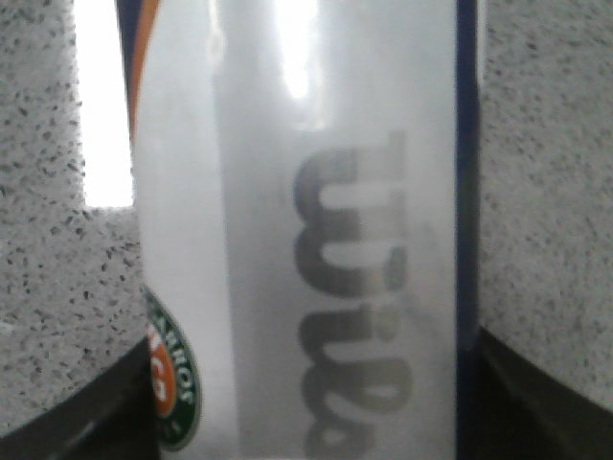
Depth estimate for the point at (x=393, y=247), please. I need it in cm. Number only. 6.7
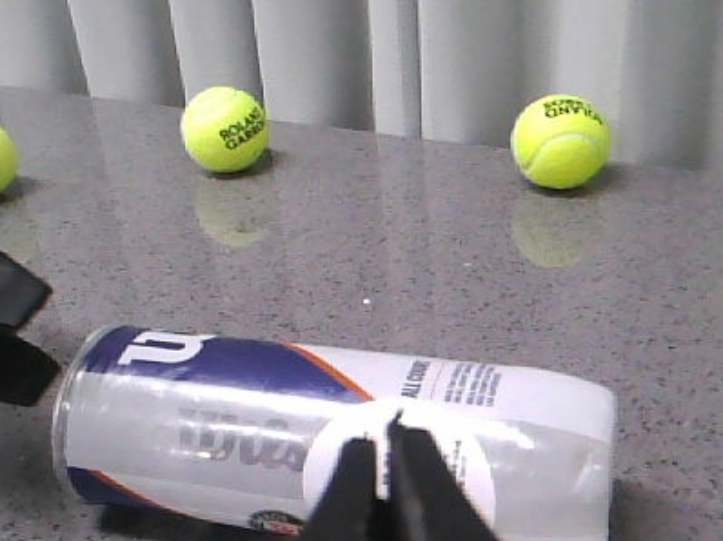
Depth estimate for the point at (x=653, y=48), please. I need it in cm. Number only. 65.0
